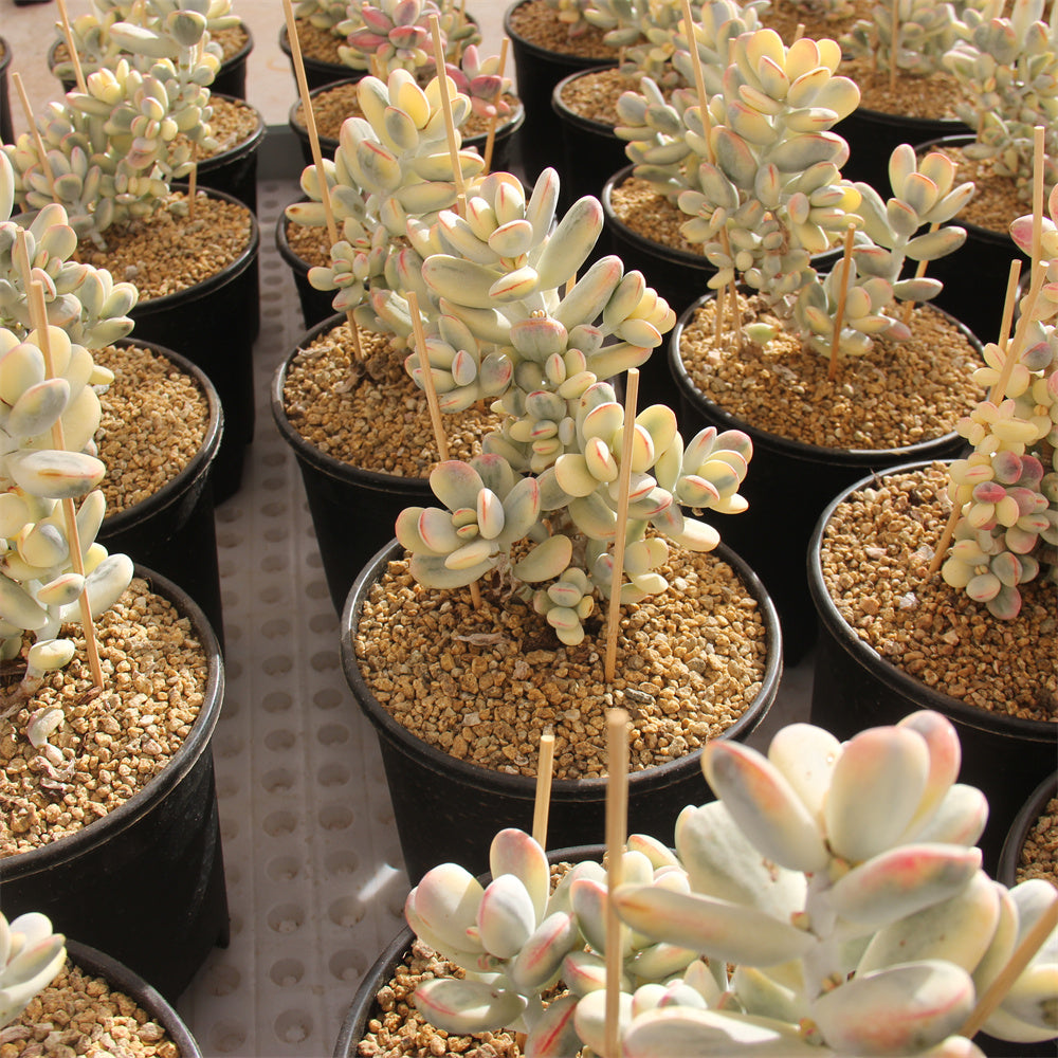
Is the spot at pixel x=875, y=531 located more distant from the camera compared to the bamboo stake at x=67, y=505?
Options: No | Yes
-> Yes
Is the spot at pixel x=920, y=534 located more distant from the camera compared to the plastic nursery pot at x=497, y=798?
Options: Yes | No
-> Yes
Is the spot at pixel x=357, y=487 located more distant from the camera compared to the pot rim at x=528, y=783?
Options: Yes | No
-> Yes
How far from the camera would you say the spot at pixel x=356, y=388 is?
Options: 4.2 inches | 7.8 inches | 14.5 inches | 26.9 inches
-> 26.9 inches
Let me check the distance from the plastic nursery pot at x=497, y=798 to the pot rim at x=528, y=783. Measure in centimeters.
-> 1.8 centimeters
